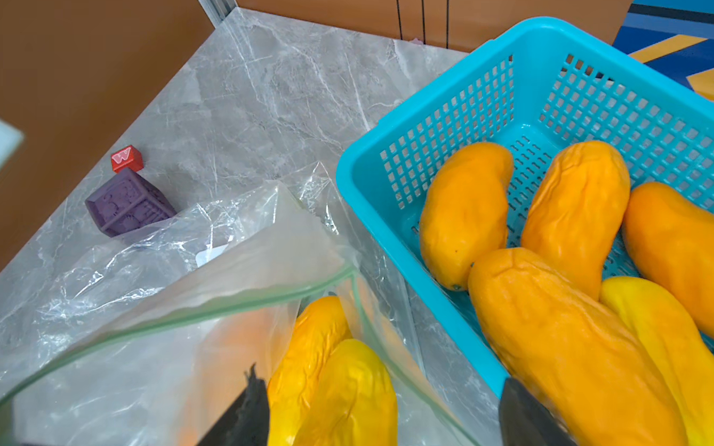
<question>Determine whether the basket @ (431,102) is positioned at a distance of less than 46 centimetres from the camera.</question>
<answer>yes</answer>
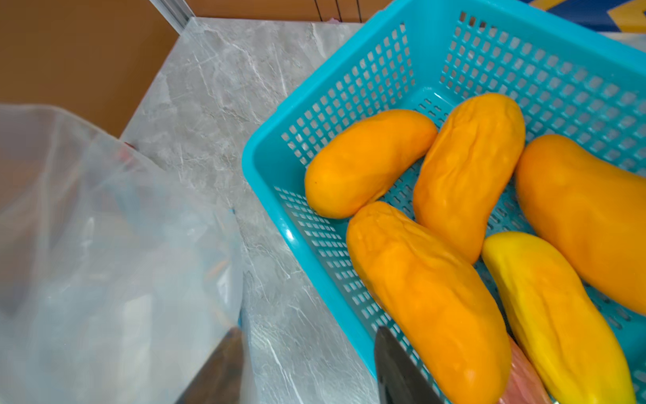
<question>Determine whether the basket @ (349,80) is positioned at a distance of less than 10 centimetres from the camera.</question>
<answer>no</answer>
